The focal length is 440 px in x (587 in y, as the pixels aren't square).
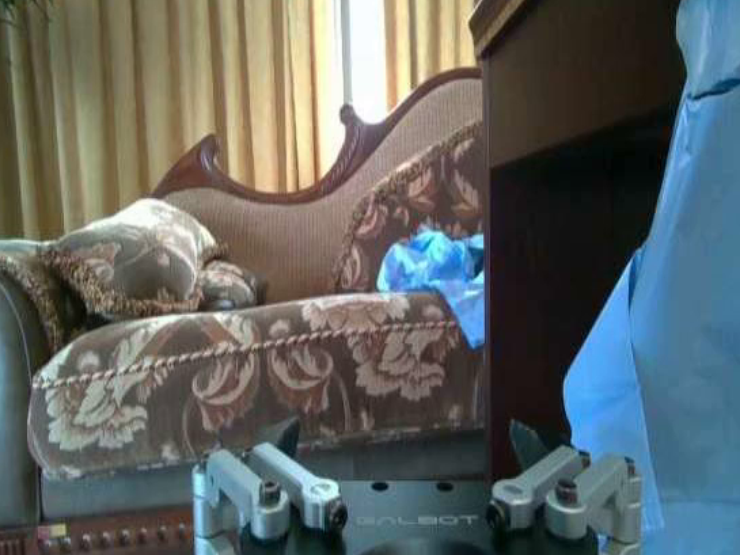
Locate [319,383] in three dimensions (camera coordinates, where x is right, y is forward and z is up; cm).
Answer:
(-10.2, 90.4, -16.3)

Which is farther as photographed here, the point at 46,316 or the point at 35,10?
the point at 35,10

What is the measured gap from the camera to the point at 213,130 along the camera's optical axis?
2.38 metres

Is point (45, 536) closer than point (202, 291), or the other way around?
point (45, 536)

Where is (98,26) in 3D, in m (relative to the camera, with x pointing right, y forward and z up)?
(-1.420, 2.334, 0.985)

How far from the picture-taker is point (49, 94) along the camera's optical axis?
92.44 inches

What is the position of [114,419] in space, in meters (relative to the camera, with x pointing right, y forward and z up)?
(-0.504, 0.874, -0.212)

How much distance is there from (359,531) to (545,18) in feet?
1.48

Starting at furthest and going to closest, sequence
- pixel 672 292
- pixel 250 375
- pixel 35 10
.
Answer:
pixel 35 10 → pixel 250 375 → pixel 672 292

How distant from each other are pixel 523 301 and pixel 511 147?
0.17 metres

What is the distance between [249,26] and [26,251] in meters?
1.68

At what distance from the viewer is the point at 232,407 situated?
890 mm

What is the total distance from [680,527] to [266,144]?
237.5 centimetres

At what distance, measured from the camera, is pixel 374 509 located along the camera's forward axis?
146 millimetres

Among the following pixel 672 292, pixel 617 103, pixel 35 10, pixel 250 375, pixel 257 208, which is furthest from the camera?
pixel 35 10

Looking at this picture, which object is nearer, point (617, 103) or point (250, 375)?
point (617, 103)

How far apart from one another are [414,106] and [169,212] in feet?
3.43

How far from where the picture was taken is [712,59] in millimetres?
219

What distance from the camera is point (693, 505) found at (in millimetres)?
268

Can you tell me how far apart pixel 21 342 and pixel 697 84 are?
115.5 centimetres

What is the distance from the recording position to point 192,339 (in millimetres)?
917

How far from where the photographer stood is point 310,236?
5.799 feet

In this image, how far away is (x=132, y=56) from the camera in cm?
235.0
